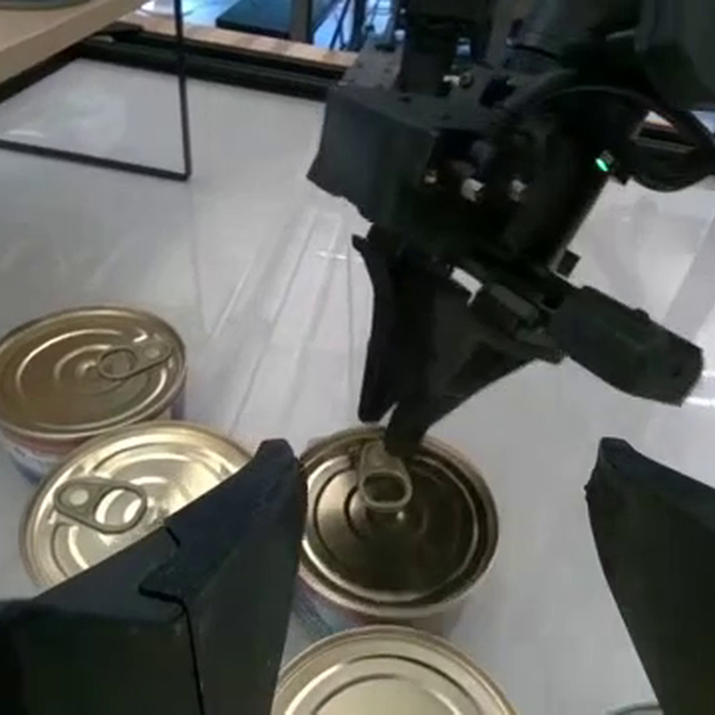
How much do the fingers need to go left or right to get in line with the gold lid at (400, 543)?
0.2 in left
If the gripper were to line up with the gold-lidded tin at (82, 376), would it shift left or right?
1. left 2. right
1
Looking at the wrist camera feed, what's the up/down separation between the gold lid at (400, 543) and the gripper's pointing line?
1. 3.5 in up 2. 3.5 in down
2
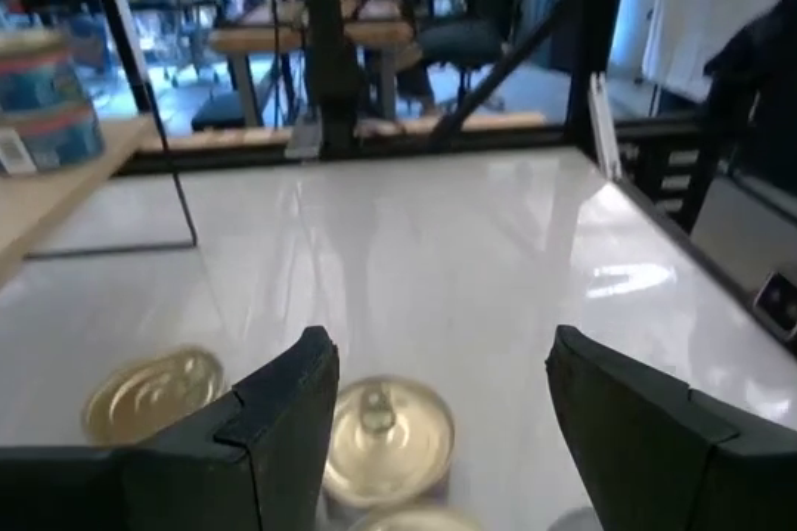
How much do the fingers need to go left or right to get in line with the gold lid at (161, 388)?
1. 6.5 in right 2. 6.5 in left
2
If the gripper were to line up with the blue-and-red labelled tin at (40, 145), would it shift left or right?
1. left 2. right
1
Looking at the wrist camera feed, what's the up/down separation between the gold lid at (161, 388) and the gripper's pointing line?
1. 4.9 in up 2. 4.9 in down
2
